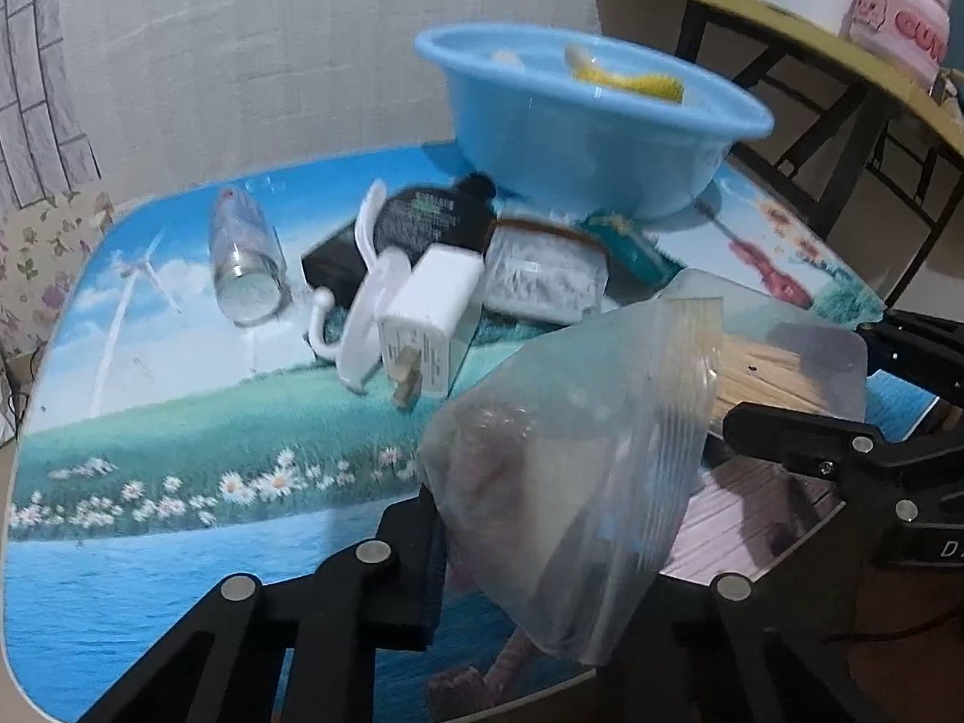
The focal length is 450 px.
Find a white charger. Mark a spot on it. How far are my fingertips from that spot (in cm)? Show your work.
Where the fingertips would meet: pixel (481, 467), depth ~ 13.1 cm
White charger: pixel (428, 320), depth ~ 14.6 cm
Forward = object depth - fingertip depth = 14.6 - 13.1 = 1.5 cm
Right of the fingertips ~ -1.7 cm
Down from the fingertips ~ -4.5 cm
Total distance = sqrt(forward**2 + right**2 + down**2) = sqrt(1.5**2 + (-1.7)**2 + (-4.5)**2) = 5.0 cm
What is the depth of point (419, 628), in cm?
6.3
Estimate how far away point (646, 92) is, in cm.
18.3
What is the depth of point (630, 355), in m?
0.078
